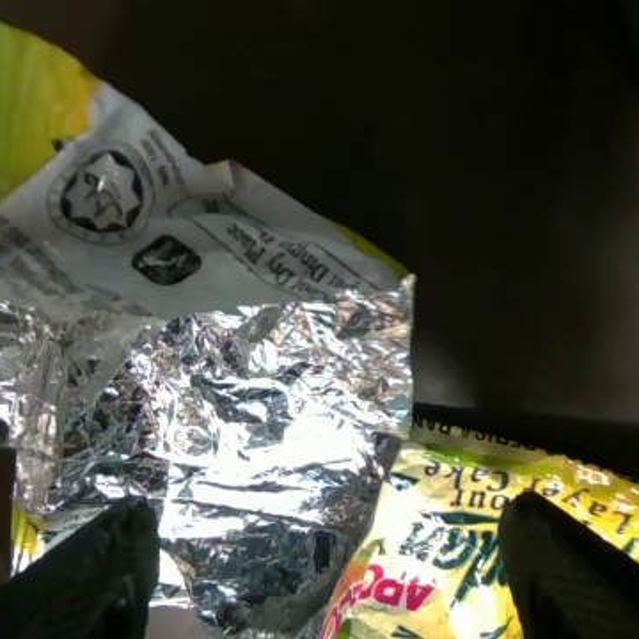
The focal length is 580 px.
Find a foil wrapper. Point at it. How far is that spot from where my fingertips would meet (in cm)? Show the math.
Where the fingertips would meet: pixel (320, 524), depth ≈ 9.5 cm
Foil wrapper: pixel (228, 414), depth ≈ 9.5 cm
Forward = object depth − fingertip depth = 9.5 − 9.5 = 0.0 cm
Right of the fingertips ≈ -1.5 cm
Down from the fingertips ≈ -1.8 cm
Total distance = √(forward² + right² + down²) = √(0.0² + (-1.5)² + (-1.8)²) = 2.3 cm
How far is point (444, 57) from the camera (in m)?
0.088
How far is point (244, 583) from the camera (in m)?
0.108
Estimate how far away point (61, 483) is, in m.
0.091
